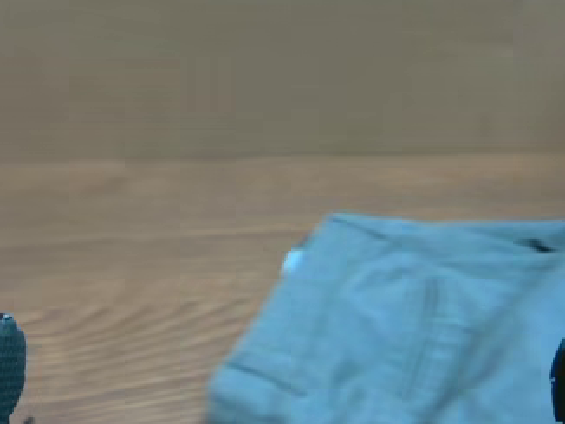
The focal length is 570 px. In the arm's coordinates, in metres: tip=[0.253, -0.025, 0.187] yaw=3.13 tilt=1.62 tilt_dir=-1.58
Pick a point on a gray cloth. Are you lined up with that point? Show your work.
Gray cloth: at (389, 362)
Where the gripper would land if it went straight down: below the image
Offset right in the image ≈ 0.067 m
Offset up in the image ≈ 0.172 m
Image right, in the arm's axes = (cos(yaw), sin(yaw)) = (cos(3.13), sin(3.13)) = (-1.000, 0.012)
Image up, in the arm's axes = (-sin(yaw), cos(yaw)) = (-0.012, -1.000)
Move = offset right × image right + offset up × image up = 0.067 × (-1.000, 0.012) + 0.172 × (-0.012, -1.000) = (-0.069, -0.171) m
New position = tip + move = (0.253, -0.025) + (-0.069, -0.171) = (0.184, -0.196) m
Length of the move = √((-0.069)² + (-0.171)²) = 0.184 m
Lined up (within 0.02 m)? 0.184 ≥ 0.02, so no
